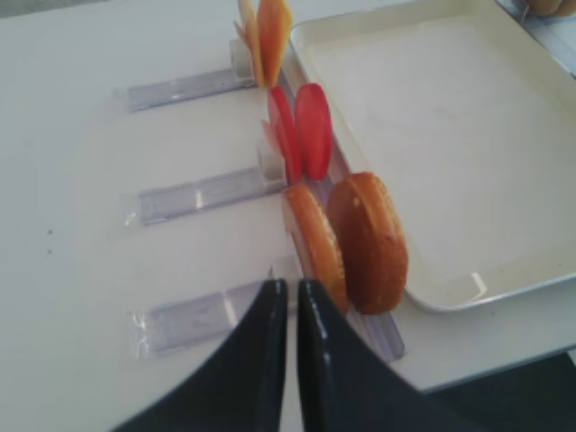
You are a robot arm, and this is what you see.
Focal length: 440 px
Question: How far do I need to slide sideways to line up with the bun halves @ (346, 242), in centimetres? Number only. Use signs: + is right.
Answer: 4.0

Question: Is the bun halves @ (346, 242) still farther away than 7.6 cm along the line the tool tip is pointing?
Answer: yes

